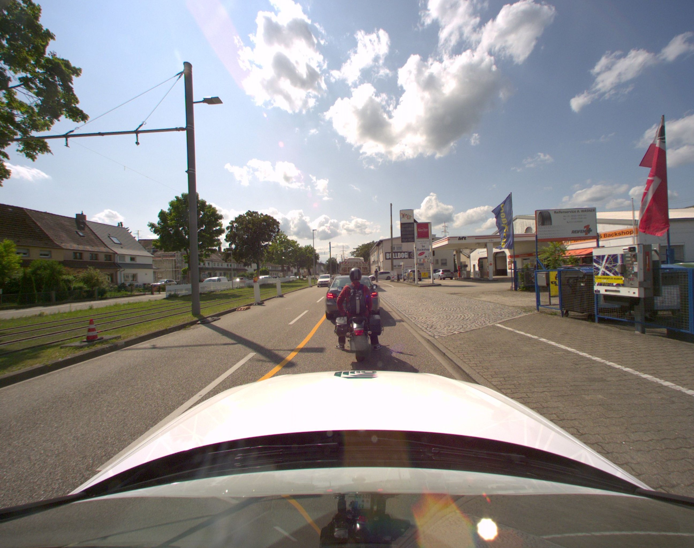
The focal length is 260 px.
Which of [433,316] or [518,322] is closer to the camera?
[518,322]

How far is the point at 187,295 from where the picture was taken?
22514mm

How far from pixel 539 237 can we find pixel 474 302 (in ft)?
12.1

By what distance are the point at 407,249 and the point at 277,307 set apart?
40.1 m

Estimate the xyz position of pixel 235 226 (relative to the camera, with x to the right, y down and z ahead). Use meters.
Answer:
(-18.58, -7.24, 41.33)

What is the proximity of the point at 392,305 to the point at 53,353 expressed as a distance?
33.9 feet

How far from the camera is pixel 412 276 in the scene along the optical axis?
3162 cm

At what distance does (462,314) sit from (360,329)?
5.30 m

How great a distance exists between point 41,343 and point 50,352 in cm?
244

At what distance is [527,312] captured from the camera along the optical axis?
8008 mm

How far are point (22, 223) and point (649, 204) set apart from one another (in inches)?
1975

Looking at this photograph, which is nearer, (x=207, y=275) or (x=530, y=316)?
(x=530, y=316)

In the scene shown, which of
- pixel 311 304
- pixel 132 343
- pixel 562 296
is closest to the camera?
pixel 132 343

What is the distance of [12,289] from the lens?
21.5 m

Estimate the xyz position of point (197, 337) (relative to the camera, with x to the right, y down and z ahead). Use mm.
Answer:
(-4107, 1719, 6936)

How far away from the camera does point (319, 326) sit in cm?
762

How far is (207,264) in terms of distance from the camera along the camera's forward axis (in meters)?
59.4

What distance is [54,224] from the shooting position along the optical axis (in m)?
32.0

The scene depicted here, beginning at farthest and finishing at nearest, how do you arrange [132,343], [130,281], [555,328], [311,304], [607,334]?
[130,281], [311,304], [132,343], [555,328], [607,334]

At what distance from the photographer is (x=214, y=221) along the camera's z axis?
25342mm

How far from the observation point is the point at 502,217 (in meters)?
16.9

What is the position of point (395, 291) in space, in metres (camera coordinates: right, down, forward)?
(3.26, 1.41, 19.29)

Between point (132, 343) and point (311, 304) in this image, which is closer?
point (132, 343)
